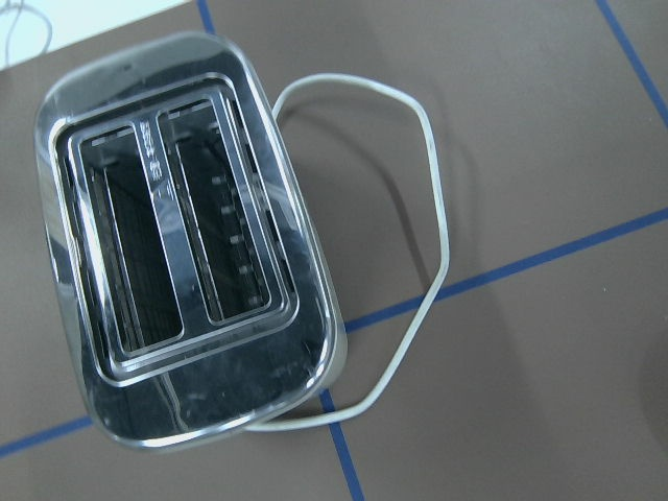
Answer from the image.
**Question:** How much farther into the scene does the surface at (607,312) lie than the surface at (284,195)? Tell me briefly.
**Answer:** Approximately 5.7in.

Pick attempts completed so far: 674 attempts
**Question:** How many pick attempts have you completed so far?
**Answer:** I have completed 674 pick attempts so far.

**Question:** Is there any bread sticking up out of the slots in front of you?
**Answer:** No, no bread is sticking up out of the slots.

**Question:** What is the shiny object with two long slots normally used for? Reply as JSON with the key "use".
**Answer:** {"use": "toasting slices of bread"}

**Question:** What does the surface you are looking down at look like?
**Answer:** It is a flat grey-brown surface crossed by straight blue lines.

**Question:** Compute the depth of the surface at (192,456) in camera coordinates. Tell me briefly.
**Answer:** Estimated at 17.5in.

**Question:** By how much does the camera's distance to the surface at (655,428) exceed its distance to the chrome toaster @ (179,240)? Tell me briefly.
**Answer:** About 4.8in.

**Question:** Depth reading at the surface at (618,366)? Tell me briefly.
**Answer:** Around 16.9in.

